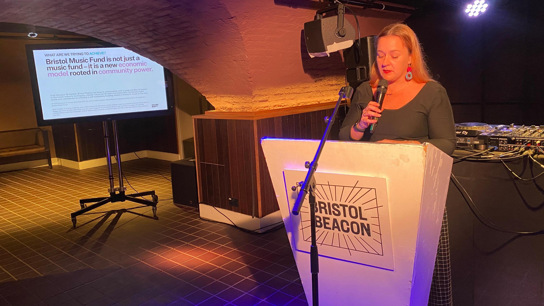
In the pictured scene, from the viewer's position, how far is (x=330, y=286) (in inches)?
59.2

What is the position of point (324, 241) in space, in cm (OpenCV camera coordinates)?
(18, 31, 143)

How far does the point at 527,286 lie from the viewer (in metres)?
1.99

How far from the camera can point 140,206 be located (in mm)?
5047

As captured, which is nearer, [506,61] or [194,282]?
[194,282]

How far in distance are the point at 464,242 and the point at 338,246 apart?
3.77 ft

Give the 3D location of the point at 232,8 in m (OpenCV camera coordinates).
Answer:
(-0.30, -1.09, 3.07)

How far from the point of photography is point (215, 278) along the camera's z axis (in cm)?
305

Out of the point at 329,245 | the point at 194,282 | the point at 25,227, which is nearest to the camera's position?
the point at 329,245

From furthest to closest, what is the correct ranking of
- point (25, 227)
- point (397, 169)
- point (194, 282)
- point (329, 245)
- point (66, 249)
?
point (25, 227) → point (66, 249) → point (194, 282) → point (329, 245) → point (397, 169)

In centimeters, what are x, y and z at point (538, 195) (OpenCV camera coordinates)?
(128, 21, 194)

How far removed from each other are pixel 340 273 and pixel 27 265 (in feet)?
10.1

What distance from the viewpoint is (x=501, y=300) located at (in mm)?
2080

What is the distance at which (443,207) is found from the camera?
1440 millimetres

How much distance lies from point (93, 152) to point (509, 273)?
24.3 feet

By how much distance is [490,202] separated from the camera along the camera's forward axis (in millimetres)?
2088

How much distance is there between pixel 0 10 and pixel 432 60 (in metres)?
4.76

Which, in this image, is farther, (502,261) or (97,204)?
(97,204)

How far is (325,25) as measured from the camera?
3.38 metres

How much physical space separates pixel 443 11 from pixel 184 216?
13.3ft

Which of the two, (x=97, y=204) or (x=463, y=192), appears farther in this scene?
(x=97, y=204)

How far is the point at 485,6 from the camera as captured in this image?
471cm

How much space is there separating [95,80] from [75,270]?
6.97 ft
